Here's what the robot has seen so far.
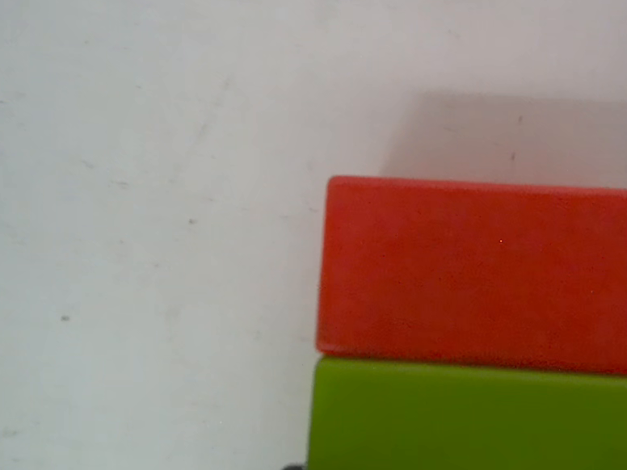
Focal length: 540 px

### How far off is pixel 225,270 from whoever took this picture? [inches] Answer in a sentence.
The camera is separated from pixel 225,270 by 5.3 inches.

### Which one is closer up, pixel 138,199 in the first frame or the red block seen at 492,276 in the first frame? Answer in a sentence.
Between pixel 138,199 in the first frame and the red block seen at 492,276 in the first frame, the one closer to the camera is the red block seen at 492,276 in the first frame.

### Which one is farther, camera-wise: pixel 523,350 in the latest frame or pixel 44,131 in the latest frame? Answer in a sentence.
Measured from the camera, the farther of pixel 523,350 in the latest frame and pixel 44,131 in the latest frame is pixel 44,131 in the latest frame.

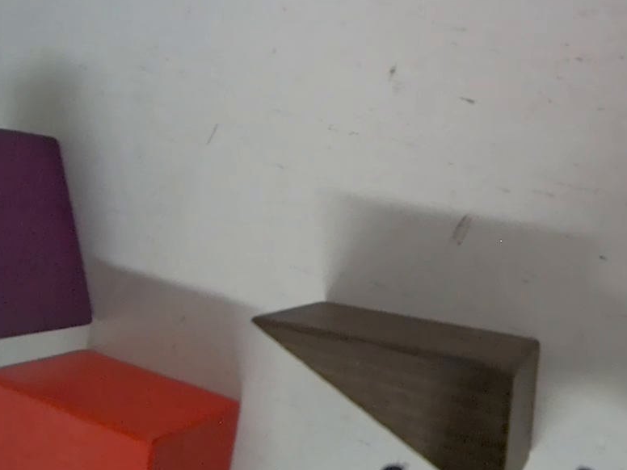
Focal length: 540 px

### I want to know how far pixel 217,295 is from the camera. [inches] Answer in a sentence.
Pixel 217,295 has a depth from the camera of 6.7 inches.

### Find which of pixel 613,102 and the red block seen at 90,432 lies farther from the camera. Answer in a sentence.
Comparing how far pixel 613,102 and the red block seen at 90,432 are from the camera, the farther is the red block seen at 90,432.

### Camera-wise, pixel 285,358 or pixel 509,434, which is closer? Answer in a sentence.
Checking pixel 285,358 against pixel 509,434, the one with less depth is pixel 509,434.

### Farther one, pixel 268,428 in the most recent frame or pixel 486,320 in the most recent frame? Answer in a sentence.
As for pixel 268,428 in the most recent frame and pixel 486,320 in the most recent frame, the farther away is pixel 268,428 in the most recent frame.

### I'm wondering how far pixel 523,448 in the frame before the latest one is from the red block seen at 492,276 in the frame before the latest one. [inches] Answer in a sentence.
As the crow flies, the red block seen at 492,276 in the frame before the latest one to pixel 523,448 in the frame before the latest one is 1.0 inches.

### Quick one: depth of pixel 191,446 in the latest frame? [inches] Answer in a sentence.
Looking through the camera, pixel 191,446 in the latest frame is about 6.1 inches away.

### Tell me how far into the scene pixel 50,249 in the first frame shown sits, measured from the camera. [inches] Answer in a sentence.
From the lens, pixel 50,249 in the first frame shown is about 5.8 inches away.

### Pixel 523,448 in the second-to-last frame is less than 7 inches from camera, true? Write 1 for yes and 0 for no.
1

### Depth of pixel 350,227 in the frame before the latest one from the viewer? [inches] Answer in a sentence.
The scene depth at pixel 350,227 in the frame before the latest one is 3.7 inches.

